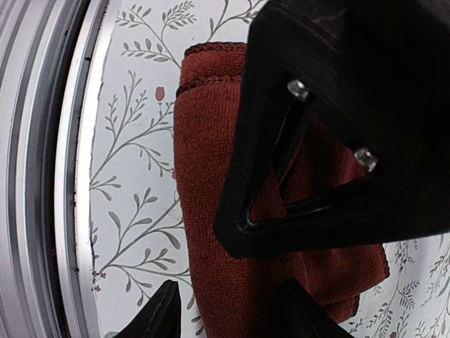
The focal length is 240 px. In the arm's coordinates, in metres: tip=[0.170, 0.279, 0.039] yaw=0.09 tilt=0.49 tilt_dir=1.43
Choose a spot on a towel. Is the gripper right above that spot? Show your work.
Towel: at (233, 288)
Where the gripper would land: (229, 290)
Gap right in the image ≈ 0.000 m
Gap up in the image ≈ 0.004 m
Image right, in the arm's axes = (cos(yaw), sin(yaw)) = (cos(0.09), sin(0.09)) = (0.996, 0.090)
Image up, in the arm's axes = (-sin(yaw), cos(yaw)) = (-0.090, 0.996)
Move = gap right · image right + gap up · image up = 0.000 · (0.996, 0.090) + 0.004 · (-0.090, 0.996) = (0.000, 0.004) m
Target = tip + move = (0.170, 0.279) + (0.000, 0.004) = (0.170, 0.283) m
Length of the move = √(0.000² + 0.004²) = 0.004 m
Lined up (within 0.02 m)? 0.004 < 0.02, so yes
